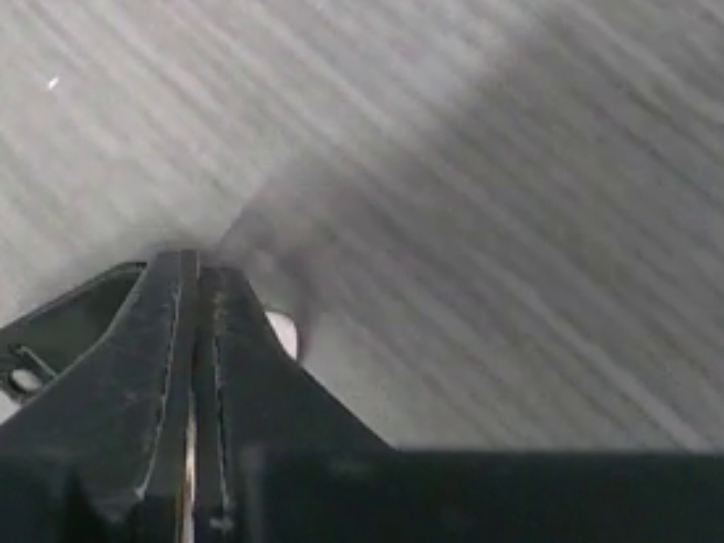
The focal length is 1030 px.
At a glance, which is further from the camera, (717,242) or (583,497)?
(717,242)

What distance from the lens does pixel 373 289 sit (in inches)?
6.28

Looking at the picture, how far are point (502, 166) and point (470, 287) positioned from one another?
1.8 centimetres

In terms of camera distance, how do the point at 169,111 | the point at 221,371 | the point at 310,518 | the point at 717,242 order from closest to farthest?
the point at 310,518, the point at 221,371, the point at 717,242, the point at 169,111

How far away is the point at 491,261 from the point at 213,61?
0.172ft

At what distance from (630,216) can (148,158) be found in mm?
75

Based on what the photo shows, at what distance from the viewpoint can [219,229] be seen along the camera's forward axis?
166 mm

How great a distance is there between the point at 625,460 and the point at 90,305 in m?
0.144

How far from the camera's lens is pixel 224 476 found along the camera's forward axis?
0.243 feet

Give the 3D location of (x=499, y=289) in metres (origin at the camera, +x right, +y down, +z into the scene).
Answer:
(0.019, 0.002, 0.153)

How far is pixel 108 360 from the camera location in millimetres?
102

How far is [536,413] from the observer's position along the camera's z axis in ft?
0.512

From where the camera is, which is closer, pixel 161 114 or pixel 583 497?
pixel 583 497

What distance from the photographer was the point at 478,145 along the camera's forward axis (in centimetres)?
14.9

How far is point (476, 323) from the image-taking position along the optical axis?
0.510 feet

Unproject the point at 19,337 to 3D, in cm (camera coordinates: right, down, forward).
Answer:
(-6.0, 1.2, 17.6)

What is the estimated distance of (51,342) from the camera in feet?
0.568

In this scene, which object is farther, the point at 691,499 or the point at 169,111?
the point at 169,111

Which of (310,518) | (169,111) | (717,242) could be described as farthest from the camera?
(169,111)

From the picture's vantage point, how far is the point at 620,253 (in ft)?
0.480

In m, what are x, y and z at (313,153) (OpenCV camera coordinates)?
(-0.008, -0.018, 0.157)

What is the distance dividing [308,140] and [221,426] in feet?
0.256
